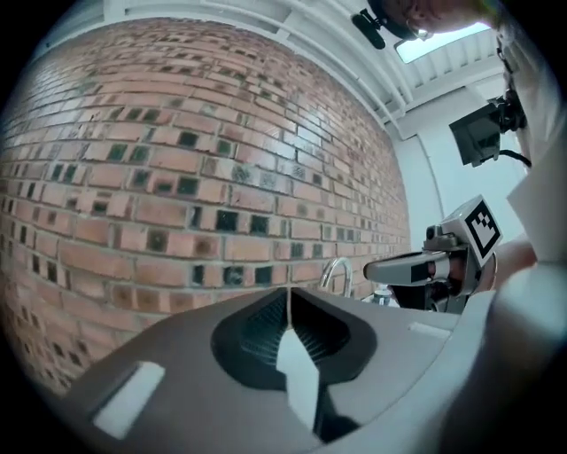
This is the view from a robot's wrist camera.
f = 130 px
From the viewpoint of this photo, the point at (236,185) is 30.5cm away.
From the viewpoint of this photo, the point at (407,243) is 102.1cm away.
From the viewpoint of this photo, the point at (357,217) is 55.3cm away.
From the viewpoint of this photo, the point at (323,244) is 42.8cm away.
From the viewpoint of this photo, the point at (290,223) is 37.1cm away.
